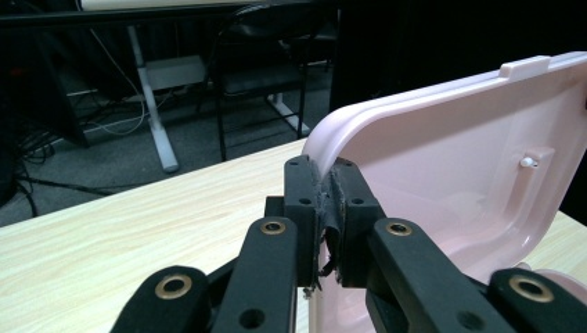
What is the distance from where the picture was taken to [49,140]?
153.2 centimetres

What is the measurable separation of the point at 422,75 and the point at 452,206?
122.5 cm

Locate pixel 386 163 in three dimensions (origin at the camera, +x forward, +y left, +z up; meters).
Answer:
(0.168, -0.052, 0.002)

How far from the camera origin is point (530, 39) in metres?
0.884

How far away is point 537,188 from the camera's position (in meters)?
0.242

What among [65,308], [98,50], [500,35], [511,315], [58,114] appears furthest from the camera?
[98,50]

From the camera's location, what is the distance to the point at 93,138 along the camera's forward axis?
160.5 centimetres

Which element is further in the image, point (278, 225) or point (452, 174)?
point (452, 174)

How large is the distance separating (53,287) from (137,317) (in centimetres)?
39.2

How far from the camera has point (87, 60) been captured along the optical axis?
1610 millimetres

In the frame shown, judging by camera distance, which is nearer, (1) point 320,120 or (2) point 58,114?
(2) point 58,114

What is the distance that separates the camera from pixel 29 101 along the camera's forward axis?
140.6 centimetres

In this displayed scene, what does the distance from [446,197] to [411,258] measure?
0.164m

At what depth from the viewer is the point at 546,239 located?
1.388 feet

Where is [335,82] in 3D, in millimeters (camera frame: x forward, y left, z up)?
(1468, -207, 410)

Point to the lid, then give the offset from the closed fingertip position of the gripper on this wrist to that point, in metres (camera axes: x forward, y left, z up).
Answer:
(443, 160), offset (0.075, -0.085, 0.011)

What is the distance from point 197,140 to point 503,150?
5.180 ft

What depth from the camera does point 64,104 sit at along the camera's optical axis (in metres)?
1.202
